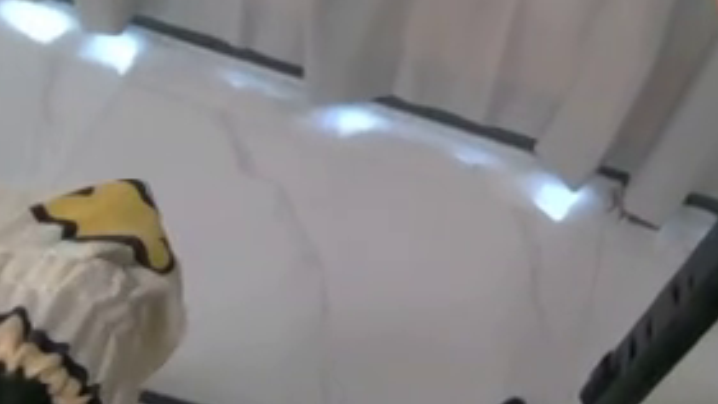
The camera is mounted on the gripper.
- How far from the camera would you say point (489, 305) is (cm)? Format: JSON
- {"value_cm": 117.2}
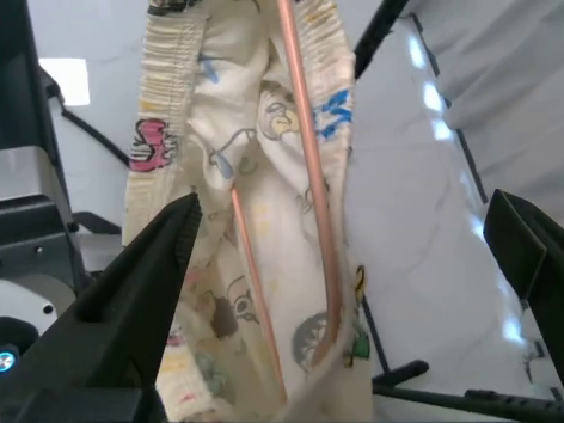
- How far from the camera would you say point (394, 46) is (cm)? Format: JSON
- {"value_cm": 149.2}
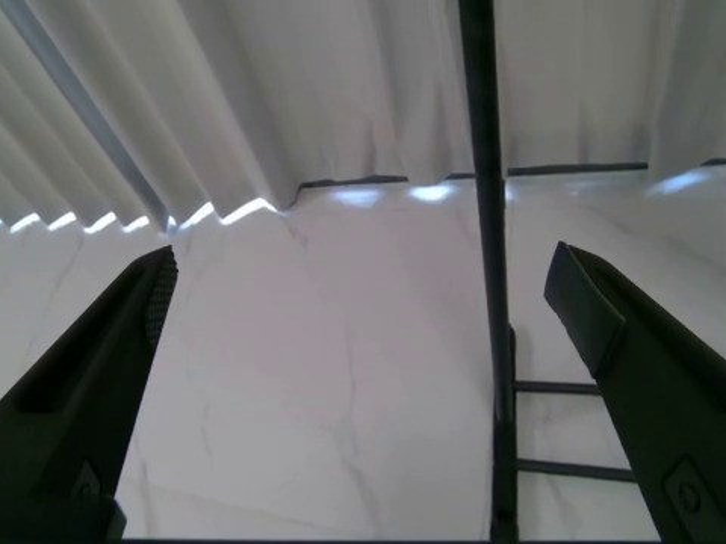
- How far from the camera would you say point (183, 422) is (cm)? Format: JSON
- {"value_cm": 99.1}
